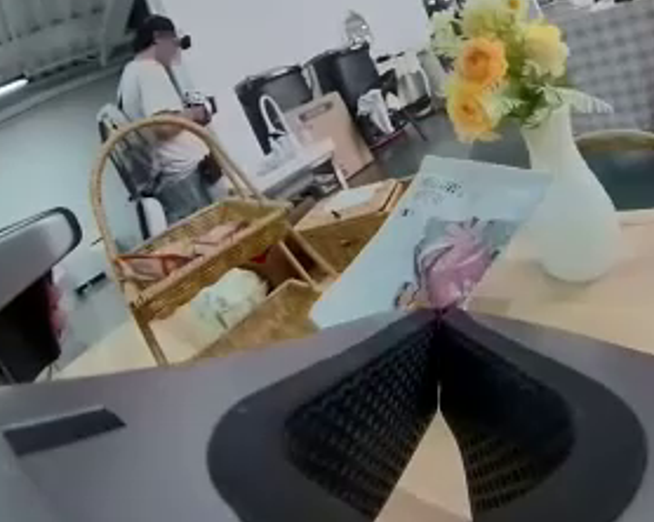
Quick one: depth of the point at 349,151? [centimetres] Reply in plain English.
In this image, the depth of the point at 349,151 is roughly 280.2cm.
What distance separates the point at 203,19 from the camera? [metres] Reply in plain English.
The distance between the lens and the point at 203,19 is 2.250m.
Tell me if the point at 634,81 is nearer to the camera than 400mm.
no
